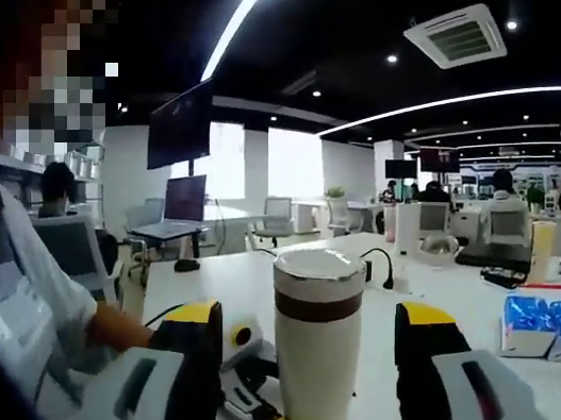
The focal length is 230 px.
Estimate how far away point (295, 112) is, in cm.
469.1
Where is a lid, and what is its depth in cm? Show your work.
Position in the image: (307, 264)
Opposite edges: (275, 262), (360, 265)
Span in pixels = √((360 − 275)² + (265 − 262)²) = 85 px
True span ≈ 5.4 cm
Depth = focal length × true span / span in pixels = 230 × 5.4 / 85 = 14.6 cm
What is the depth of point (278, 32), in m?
2.193
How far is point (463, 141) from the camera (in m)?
4.884
